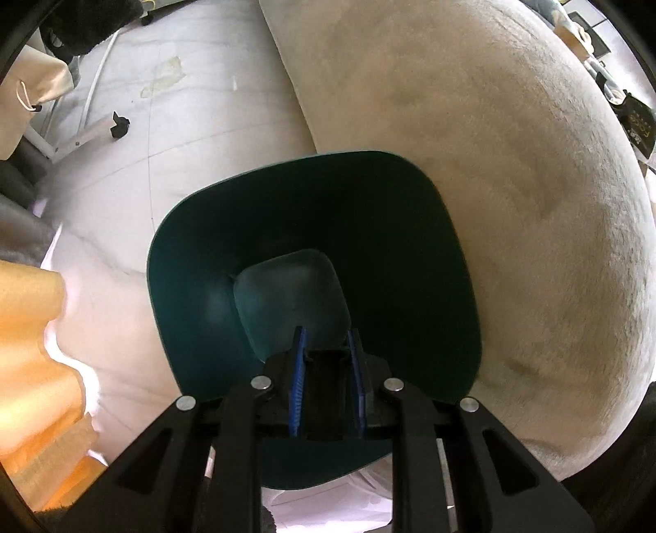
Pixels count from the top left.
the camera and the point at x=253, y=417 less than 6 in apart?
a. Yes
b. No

a

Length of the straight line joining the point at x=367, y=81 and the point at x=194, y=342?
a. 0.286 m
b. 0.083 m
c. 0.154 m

a

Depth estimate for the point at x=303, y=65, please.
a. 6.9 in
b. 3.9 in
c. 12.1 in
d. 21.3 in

c

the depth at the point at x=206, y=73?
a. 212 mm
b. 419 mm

b

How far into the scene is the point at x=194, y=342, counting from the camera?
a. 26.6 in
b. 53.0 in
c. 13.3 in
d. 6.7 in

d

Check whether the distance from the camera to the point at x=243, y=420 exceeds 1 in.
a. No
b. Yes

b

